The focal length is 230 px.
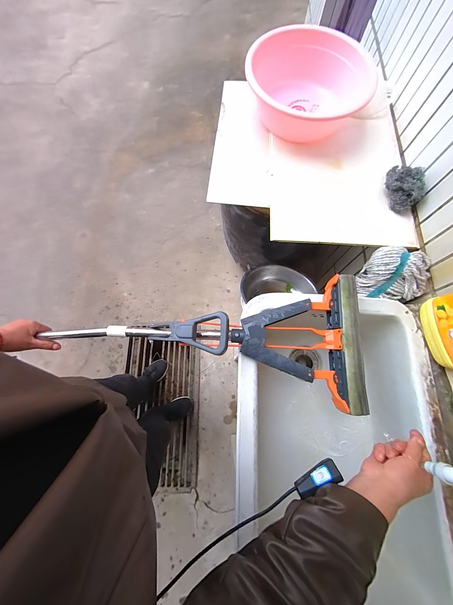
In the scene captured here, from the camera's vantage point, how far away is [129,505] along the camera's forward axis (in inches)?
8.61

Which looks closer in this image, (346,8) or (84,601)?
(84,601)

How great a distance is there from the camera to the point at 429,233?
0.636 meters

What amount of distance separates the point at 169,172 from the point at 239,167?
1.292m

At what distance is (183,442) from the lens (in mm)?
1270

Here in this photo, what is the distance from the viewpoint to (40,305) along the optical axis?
1509mm

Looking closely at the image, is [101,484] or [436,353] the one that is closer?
[101,484]

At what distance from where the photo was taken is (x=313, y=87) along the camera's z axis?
802 millimetres

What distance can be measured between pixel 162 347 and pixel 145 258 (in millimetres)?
599

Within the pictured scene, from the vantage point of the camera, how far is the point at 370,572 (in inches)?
10.83

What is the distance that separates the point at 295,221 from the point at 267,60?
56.0 cm

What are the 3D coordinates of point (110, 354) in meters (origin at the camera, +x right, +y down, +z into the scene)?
(-0.685, 0.307, 1.389)

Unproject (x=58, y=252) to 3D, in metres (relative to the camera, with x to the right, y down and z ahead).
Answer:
(-1.134, -0.336, 1.588)

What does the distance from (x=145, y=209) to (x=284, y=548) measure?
5.984ft

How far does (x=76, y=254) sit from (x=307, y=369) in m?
1.689

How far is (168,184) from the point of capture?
1.752 metres

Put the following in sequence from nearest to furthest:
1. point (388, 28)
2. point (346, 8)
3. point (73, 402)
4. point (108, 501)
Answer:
point (108, 501)
point (73, 402)
point (388, 28)
point (346, 8)

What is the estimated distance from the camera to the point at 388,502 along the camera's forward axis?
32.8 centimetres

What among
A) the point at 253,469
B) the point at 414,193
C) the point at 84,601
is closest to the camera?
the point at 84,601

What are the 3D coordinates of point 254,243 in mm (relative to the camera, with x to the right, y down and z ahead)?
(116, -244, 975)

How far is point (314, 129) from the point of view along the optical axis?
74.9 centimetres

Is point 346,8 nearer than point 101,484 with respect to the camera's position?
No

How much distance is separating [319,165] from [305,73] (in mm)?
347
